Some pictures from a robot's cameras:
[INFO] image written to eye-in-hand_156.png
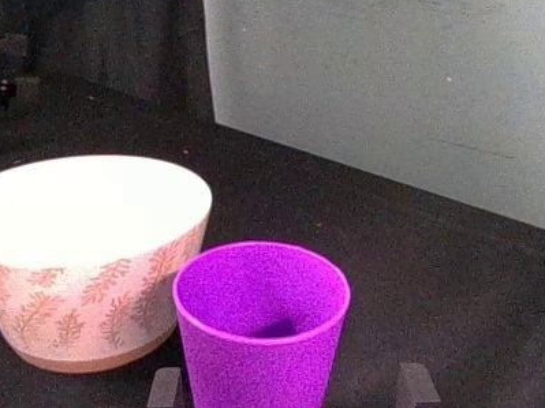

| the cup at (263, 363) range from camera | 17.5cm |
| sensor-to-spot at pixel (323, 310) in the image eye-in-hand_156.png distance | 21.9cm |
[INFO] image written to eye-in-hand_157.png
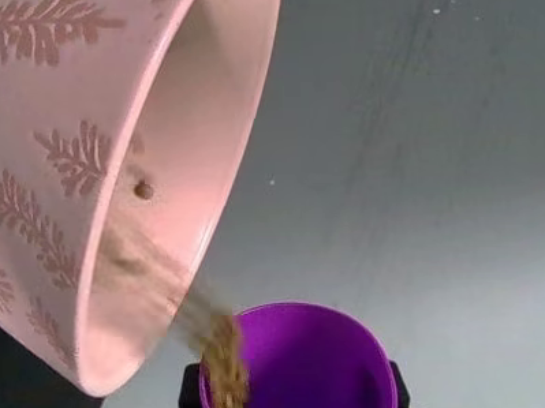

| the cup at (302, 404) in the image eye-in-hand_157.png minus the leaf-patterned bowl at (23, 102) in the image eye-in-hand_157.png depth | 7.1cm |
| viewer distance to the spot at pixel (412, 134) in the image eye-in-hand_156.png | 81.5cm |
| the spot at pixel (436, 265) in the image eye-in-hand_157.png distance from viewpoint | 74.4cm |
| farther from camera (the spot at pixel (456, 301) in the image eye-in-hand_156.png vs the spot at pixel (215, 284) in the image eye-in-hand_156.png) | The spot at pixel (456, 301) in the image eye-in-hand_156.png |
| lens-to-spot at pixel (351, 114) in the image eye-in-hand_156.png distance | 87.9cm |
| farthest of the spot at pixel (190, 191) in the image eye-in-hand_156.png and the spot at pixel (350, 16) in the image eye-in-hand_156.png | The spot at pixel (350, 16) in the image eye-in-hand_156.png |
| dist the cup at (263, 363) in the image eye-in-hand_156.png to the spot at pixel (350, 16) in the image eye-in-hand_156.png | 74.4cm |
